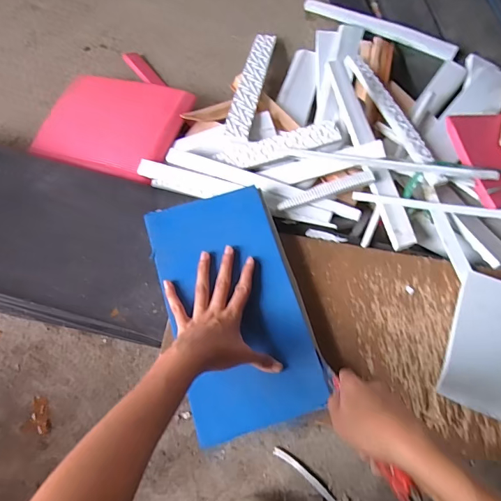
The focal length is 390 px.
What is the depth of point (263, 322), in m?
0.466
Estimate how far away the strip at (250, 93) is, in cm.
64.9
